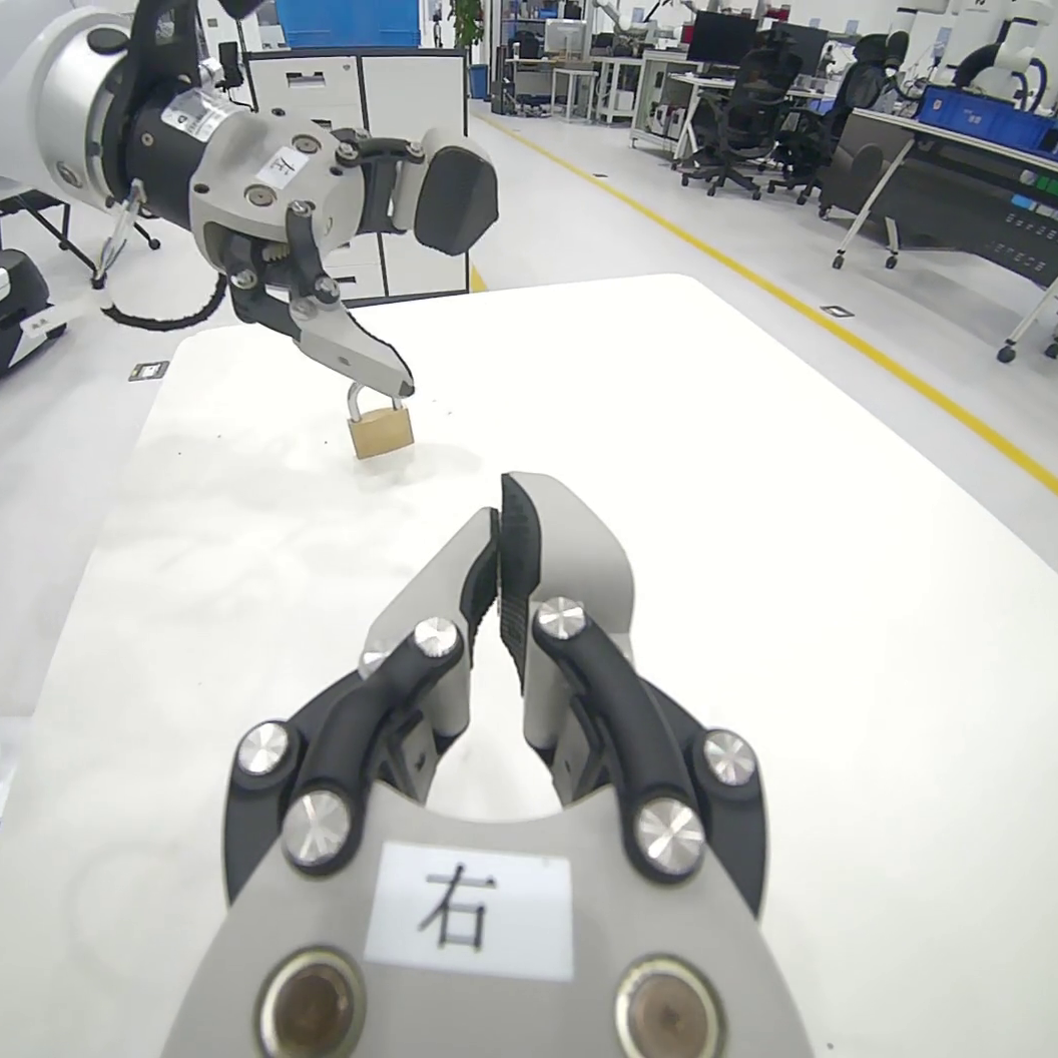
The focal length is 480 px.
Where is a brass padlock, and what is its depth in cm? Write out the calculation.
Position in the image: (382, 431)
Edge pixels: (348, 423), (407, 408)
Apparent size = sqrt((407 - 348)^2 + (423 - 408)^2) = 61 px
Real size ≈ 4.4 cm
Distance = focal length * real size / apparent size = 480 * 4.4 / 61 = 34.6 cm
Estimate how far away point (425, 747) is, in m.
0.080
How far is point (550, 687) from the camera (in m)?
0.085
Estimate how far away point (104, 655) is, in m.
0.253
